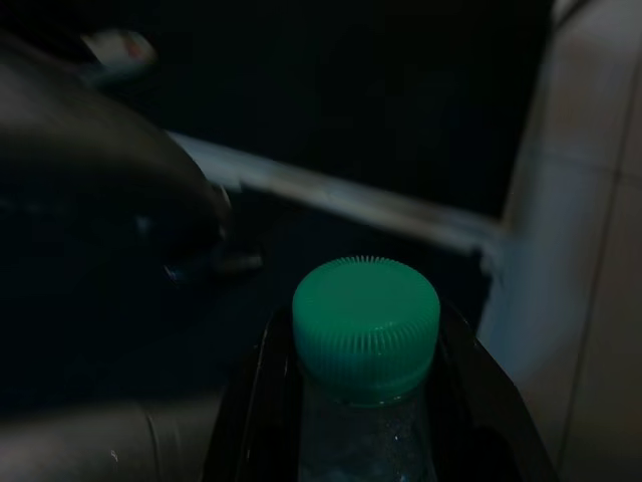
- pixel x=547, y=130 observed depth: 83.0 centimeters
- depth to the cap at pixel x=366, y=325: 6.8 centimeters
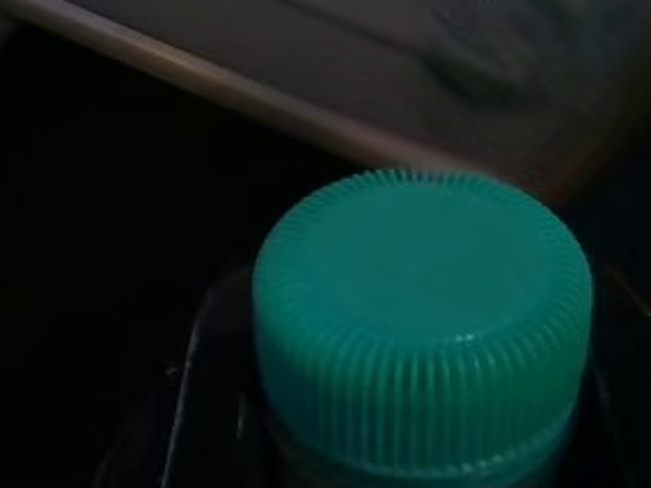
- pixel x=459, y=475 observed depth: 7.1 centimeters
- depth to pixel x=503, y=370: 6.8 centimeters
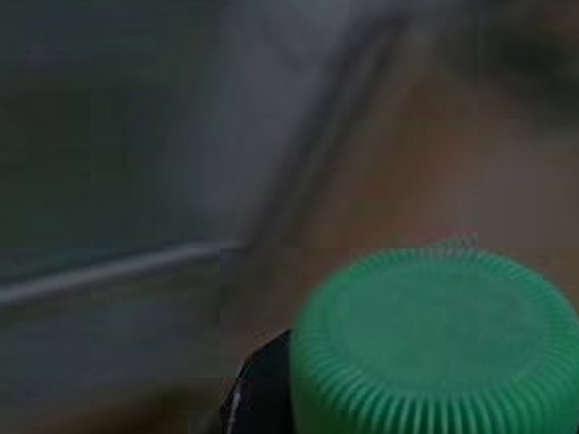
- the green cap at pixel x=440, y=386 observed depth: 7.1 centimeters
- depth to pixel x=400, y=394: 7.1 centimeters
